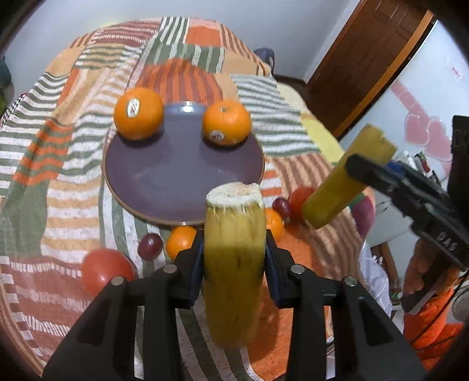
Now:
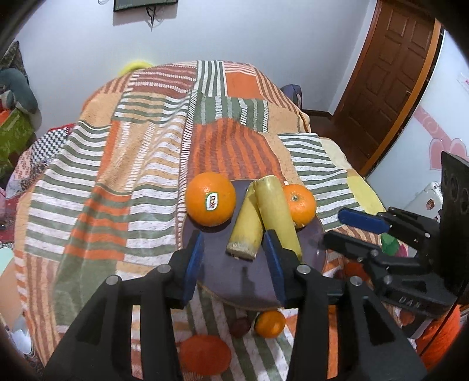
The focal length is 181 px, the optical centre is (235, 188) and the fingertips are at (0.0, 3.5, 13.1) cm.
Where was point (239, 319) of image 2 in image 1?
[149, 235]
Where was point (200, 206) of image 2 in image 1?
[122, 114]
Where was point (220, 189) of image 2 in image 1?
[145, 99]
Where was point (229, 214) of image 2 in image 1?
[153, 125]
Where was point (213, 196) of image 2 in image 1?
[135, 103]
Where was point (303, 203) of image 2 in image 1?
[235, 116]
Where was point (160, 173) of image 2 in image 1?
[103, 102]
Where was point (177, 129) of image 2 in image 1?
[128, 68]
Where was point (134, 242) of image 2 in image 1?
[69, 163]
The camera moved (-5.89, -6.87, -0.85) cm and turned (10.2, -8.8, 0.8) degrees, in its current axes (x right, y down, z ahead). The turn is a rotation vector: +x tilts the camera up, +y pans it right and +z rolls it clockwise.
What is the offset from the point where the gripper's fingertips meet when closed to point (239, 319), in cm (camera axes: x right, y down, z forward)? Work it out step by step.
Same point in image 1: (149, 235)
Lens distortion: too large to triangulate
Depth ≈ 15.3 cm
Right of the camera ≈ 0.4 cm
Down from the camera ≈ 13.7 cm
Offset = (right, down, depth) - fingertips = (0.4, 13.7, 15.3) - (0.0, 3.5, 13.1) = (0.4, 10.2, 2.2) cm
Between the fingers? no
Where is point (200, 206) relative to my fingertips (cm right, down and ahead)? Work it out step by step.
Same point in image 1: (122, 114)
Lens distortion: too large to triangulate
Depth ≈ 19.5 cm
Right of the camera = (x - centre x) × depth / focal length = (200 - 235) × 19.5 / 181 = -3.8 cm
Down from the camera = (y - centre y) × depth / focal length = (206 - 188) × 19.5 / 181 = 1.9 cm
Offset = (right, down, depth) - fingertips = (-3.8, 1.9, 19.5) - (0.0, 3.5, 13.1) = (-3.8, -1.6, 6.4) cm
Between the fingers? no
